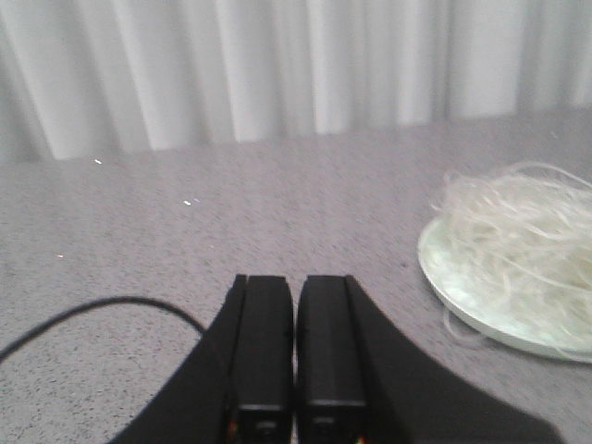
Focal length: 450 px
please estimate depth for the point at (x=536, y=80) 28.1 in.
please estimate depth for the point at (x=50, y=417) 11.7 in.
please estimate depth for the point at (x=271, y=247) 17.6 in.
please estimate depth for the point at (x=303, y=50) 26.0 in.
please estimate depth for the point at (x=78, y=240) 19.4 in.
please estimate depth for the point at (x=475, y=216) 13.9 in.
